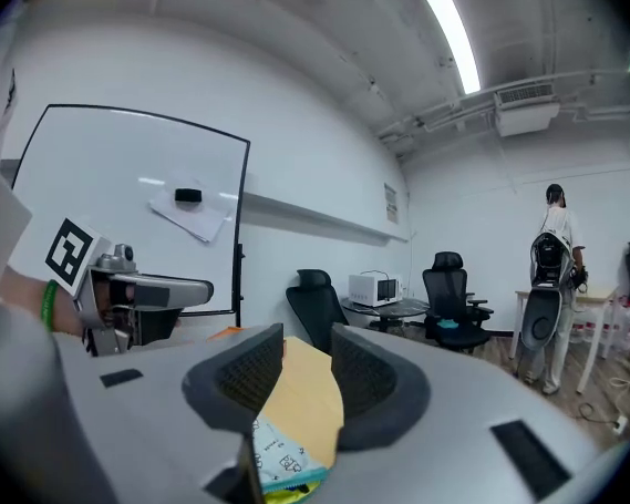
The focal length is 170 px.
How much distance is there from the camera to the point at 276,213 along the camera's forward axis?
120.3cm

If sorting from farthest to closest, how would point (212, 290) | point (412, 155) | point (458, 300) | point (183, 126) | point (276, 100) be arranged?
point (412, 155), point (458, 300), point (276, 100), point (183, 126), point (212, 290)

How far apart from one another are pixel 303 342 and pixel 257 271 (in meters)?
0.608

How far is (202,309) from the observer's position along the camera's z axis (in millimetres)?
625

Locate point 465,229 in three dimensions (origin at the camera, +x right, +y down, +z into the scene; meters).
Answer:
(2.223, -0.298, 1.984)

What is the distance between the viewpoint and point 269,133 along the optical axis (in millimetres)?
1004

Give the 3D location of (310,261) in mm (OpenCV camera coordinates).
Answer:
(-37, 85, 1400)

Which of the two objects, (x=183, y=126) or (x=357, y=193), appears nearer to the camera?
(x=183, y=126)

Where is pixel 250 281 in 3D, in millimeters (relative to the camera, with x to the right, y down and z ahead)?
(-424, 201, 1062)

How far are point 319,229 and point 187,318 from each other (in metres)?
1.186

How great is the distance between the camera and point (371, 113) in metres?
1.795

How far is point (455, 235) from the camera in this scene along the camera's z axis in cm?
209.9

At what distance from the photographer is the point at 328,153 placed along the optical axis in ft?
4.606

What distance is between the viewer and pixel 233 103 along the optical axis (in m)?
0.813

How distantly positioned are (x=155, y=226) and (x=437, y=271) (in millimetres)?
2212

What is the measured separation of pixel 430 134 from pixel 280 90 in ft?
8.165

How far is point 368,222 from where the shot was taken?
1.766 m

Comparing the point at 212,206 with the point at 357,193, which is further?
the point at 357,193

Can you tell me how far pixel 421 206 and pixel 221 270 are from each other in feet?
9.841

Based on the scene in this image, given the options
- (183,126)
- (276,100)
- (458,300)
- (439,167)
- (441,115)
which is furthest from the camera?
(439,167)

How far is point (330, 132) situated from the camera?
4.757 ft

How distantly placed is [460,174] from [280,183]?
2776 mm

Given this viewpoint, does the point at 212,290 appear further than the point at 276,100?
No
